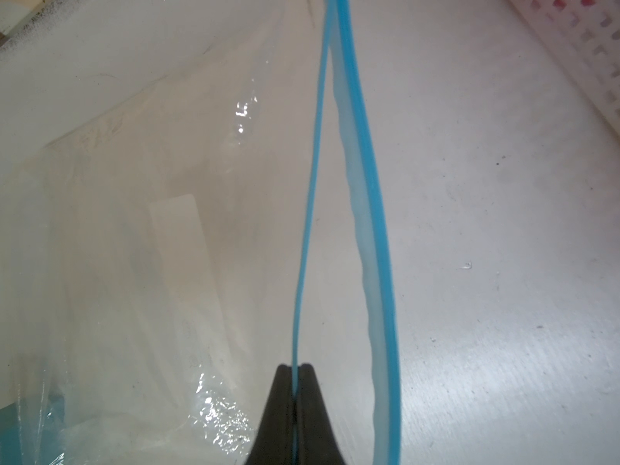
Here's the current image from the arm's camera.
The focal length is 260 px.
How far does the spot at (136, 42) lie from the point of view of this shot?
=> ~23.2 cm.
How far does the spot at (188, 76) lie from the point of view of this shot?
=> ~22.2 cm.
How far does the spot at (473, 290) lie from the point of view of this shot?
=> ~18.2 cm.
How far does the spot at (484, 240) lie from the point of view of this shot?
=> ~18.1 cm.
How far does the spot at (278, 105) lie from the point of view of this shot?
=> ~20.7 cm.
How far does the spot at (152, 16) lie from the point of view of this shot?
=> ~22.9 cm.
